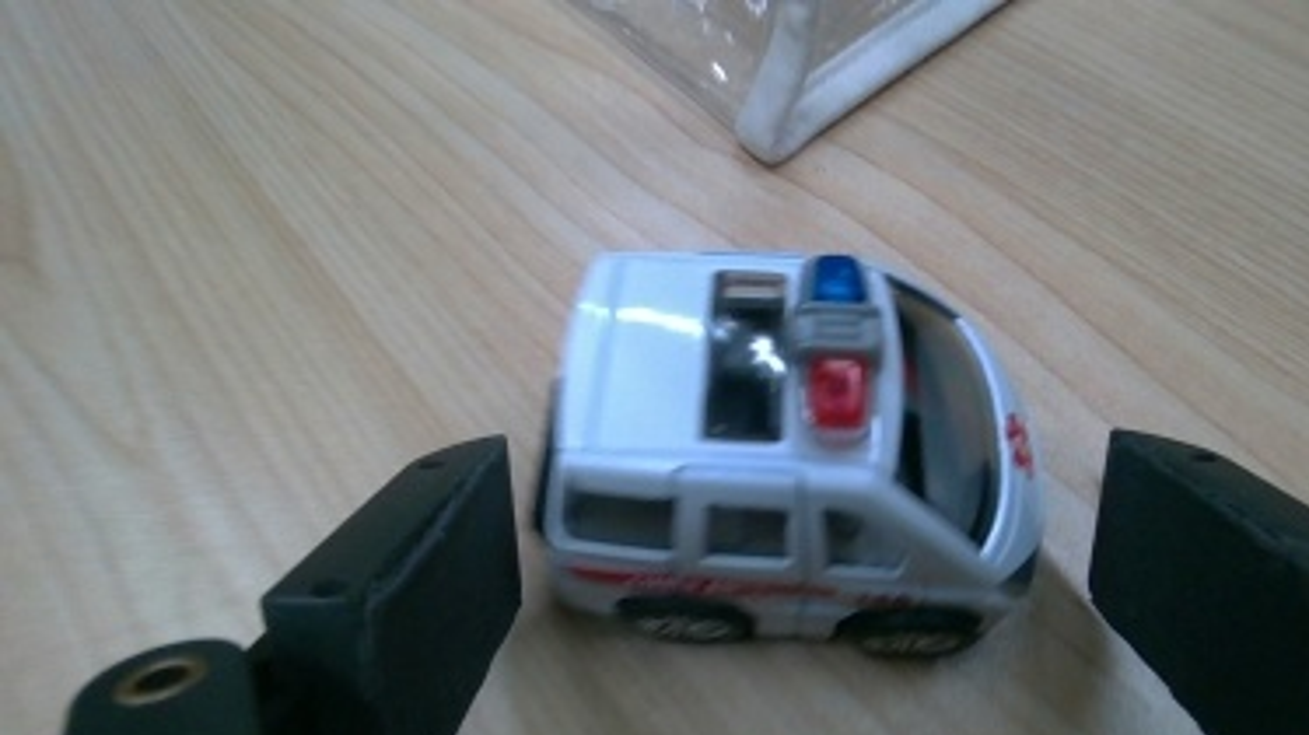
Width-wise, the toy van comes in at 5 centimeters.
